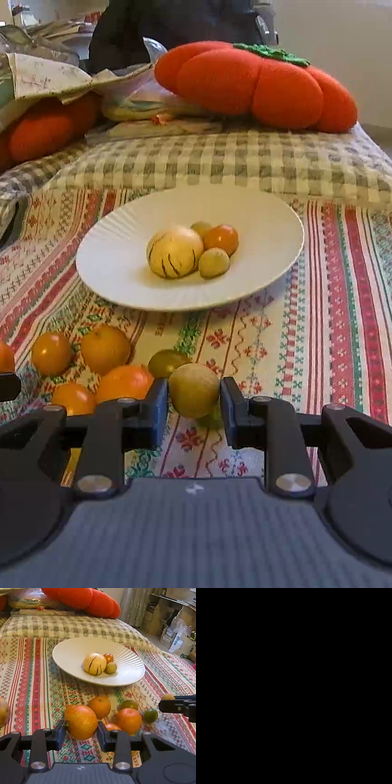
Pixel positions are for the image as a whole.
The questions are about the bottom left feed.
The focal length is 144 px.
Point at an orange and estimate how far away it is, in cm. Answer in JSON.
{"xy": [81, 722], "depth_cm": 13.4}
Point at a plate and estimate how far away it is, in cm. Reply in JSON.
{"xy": [70, 655], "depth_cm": 33.8}
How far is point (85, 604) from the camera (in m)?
0.461
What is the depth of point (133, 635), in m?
0.471
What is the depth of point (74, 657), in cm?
34.4
